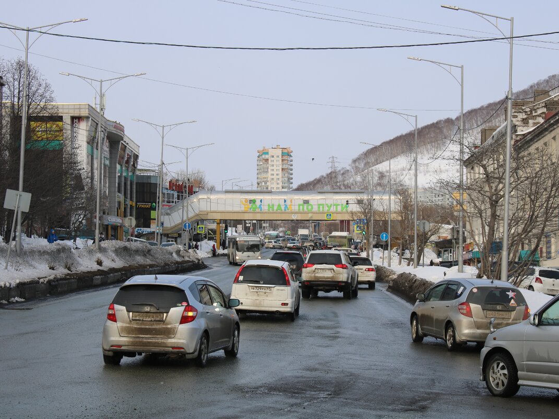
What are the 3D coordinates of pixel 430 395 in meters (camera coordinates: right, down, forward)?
(2.02, 2.48, 9.92)

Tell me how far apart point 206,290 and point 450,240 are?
188ft

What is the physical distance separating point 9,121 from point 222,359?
35753 millimetres

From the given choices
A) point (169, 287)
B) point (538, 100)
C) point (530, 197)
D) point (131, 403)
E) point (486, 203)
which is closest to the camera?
point (131, 403)

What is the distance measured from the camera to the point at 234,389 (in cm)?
983

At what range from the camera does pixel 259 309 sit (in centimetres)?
2017

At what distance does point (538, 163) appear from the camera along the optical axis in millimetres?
32402

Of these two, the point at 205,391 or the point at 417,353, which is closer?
the point at 205,391

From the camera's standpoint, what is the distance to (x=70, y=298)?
27253 mm

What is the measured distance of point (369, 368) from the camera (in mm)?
12257

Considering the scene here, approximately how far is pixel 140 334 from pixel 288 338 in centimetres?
566

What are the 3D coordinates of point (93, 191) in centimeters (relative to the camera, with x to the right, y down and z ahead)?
(-1696, -160, 6769)

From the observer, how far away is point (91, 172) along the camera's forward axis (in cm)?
7663

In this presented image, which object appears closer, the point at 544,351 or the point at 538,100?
the point at 544,351

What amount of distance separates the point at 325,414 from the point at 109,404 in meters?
2.48

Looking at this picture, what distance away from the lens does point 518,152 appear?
103 feet

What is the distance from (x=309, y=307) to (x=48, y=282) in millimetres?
10550

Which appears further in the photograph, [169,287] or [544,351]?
[169,287]

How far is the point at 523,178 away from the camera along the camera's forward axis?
29262mm

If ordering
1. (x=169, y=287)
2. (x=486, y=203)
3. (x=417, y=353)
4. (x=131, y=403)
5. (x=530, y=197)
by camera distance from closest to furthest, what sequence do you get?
(x=131, y=403) < (x=169, y=287) < (x=417, y=353) < (x=530, y=197) < (x=486, y=203)

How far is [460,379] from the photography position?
1154 centimetres

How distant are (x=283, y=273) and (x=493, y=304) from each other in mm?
6929

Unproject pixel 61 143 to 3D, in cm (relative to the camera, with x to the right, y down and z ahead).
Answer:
(-1544, -468, 5247)
